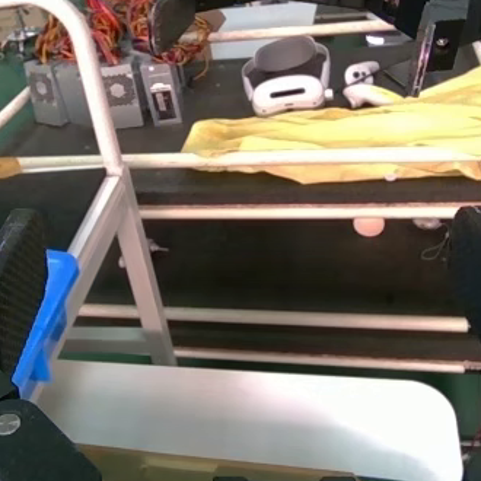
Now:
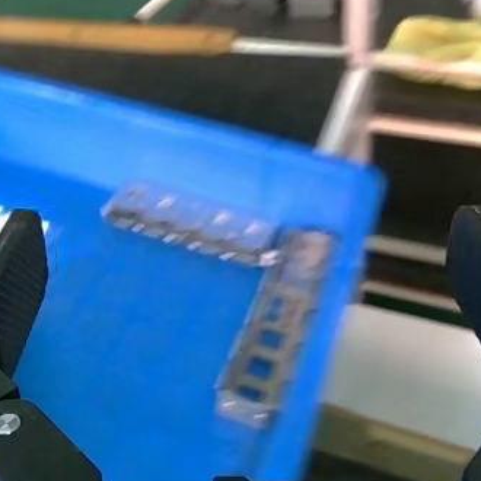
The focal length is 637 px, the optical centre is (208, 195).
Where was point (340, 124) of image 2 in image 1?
[91, 226]
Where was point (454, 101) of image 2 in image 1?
[237, 185]
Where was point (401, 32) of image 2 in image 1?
[193, 134]
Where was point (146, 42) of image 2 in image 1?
out of view
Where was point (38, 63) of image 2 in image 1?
out of view
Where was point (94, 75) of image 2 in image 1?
out of view
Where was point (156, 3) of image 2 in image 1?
out of view
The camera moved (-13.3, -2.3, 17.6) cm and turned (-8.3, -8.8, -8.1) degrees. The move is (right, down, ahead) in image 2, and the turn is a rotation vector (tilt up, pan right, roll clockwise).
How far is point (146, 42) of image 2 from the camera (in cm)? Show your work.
In image 1: out of view, so can't triangulate
Depth by eye ≈ 67.8 cm
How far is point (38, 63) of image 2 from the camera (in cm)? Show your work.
In image 1: out of view, so can't triangulate
Depth by eye ≈ 66.8 cm
